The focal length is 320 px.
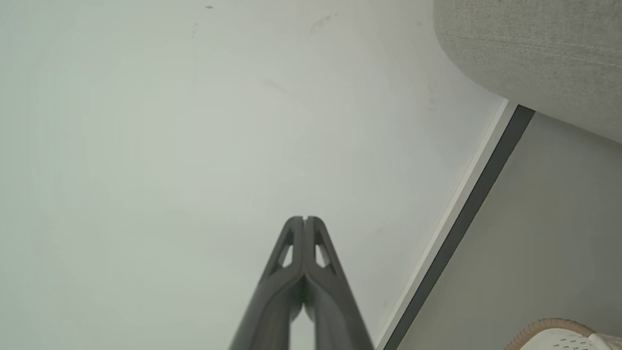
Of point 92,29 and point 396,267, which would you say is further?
point 396,267

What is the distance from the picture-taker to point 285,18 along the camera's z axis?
19.34 inches

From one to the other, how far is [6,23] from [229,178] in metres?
0.398

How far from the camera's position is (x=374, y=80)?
54.0 cm

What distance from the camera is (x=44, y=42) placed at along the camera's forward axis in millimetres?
467

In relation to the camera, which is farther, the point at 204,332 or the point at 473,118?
the point at 204,332

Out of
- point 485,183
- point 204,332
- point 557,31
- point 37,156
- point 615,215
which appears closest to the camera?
point 557,31

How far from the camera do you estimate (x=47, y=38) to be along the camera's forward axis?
1.527ft

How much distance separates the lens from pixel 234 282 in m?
0.682

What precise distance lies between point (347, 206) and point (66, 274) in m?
0.612

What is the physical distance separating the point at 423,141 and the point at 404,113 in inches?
2.70

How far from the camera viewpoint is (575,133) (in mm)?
509

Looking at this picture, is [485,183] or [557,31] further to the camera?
[485,183]

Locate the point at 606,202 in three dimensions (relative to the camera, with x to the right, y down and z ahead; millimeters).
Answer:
(429, 39, 436)

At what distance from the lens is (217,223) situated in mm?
619

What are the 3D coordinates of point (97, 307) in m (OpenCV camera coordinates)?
(-0.487, 0.301, 0.671)

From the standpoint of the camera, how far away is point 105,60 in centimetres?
48.7

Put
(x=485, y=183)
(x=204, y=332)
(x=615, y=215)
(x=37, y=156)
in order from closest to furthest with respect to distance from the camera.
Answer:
1. (x=615, y=215)
2. (x=37, y=156)
3. (x=485, y=183)
4. (x=204, y=332)

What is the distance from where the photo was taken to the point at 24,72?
1.568ft

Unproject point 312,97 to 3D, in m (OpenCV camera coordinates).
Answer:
(0.003, -0.130, 0.540)

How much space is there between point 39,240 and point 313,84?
0.613 metres

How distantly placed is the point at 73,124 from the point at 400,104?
0.555 m

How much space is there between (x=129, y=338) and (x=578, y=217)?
37.75 inches
